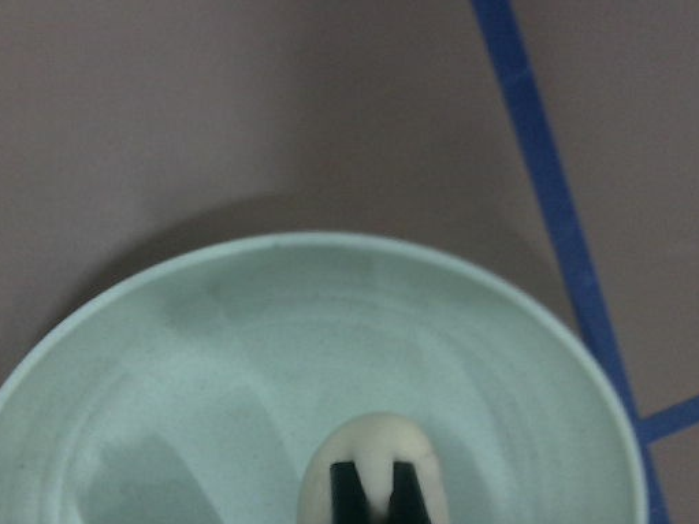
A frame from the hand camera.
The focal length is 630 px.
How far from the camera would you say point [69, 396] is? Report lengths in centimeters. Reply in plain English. Point [69, 396] lies at roughly 17.5 centimeters from the camera.
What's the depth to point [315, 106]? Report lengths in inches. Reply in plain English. The z-distance from the camera to point [315, 106] is 6.8 inches.
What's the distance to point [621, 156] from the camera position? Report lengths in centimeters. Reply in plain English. Measured from the camera, point [621, 156] is 18.7 centimeters away.
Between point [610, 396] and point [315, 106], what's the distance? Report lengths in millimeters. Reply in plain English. Taking depth into account, point [610, 396] and point [315, 106] are 114 millimeters apart.
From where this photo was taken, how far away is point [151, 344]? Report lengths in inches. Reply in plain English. Relative to the camera, point [151, 344] sits at a depth of 7.0 inches.
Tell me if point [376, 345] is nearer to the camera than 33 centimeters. yes
